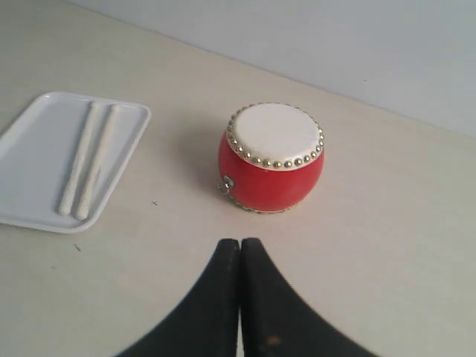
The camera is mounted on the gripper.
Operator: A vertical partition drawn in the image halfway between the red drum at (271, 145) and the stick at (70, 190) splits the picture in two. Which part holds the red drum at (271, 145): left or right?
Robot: Right.
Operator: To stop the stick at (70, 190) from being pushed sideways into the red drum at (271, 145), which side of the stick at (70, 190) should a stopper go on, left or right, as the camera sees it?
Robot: Right.
